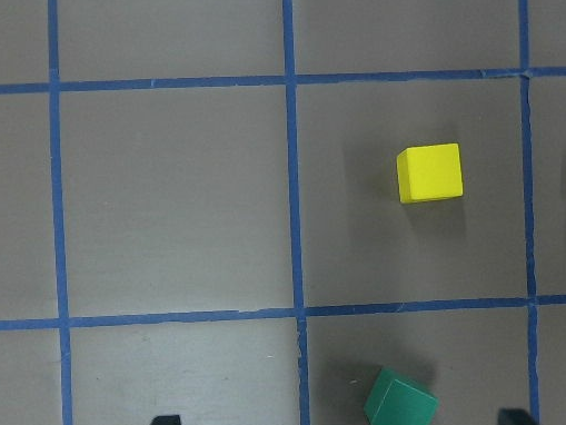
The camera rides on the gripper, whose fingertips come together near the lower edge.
How far into the scene is the green cube seen at x=399, y=408, counting from the camera?
A) 94.8 centimetres
B) 187.3 centimetres
C) 48.0 centimetres
-> C
How far into the scene is the yellow cube seen at x=429, y=169, counting from the camera?
A) 18.5 centimetres
B) 29.9 centimetres
C) 77.9 centimetres
D) 48.2 centimetres
-> D
Please state the horizontal and vertical adjustment that aligns the gripper's axis with the yellow cube seen at x=429, y=169.
A) left 11.0 centimetres, up 8.5 centimetres
B) right 11.0 centimetres, down 8.5 centimetres
C) right 11.0 centimetres, up 8.5 centimetres
D) left 11.0 centimetres, down 8.5 centimetres
-> C
Would lining up on the green cube seen at x=399, y=408 mean heading right?
A) Yes
B) No
-> A
